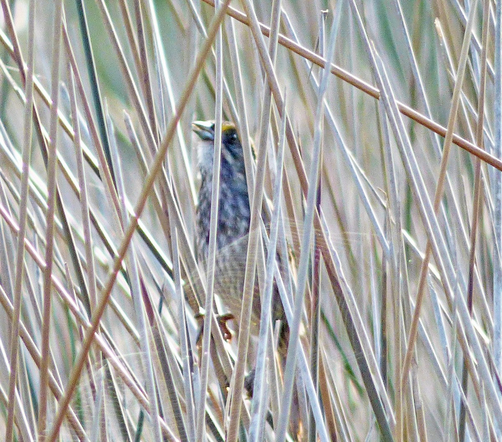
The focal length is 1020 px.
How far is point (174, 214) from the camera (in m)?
0.31
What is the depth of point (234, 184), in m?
0.44
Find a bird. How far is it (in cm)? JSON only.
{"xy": [234, 238], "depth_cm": 42.3}
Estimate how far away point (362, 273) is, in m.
0.36
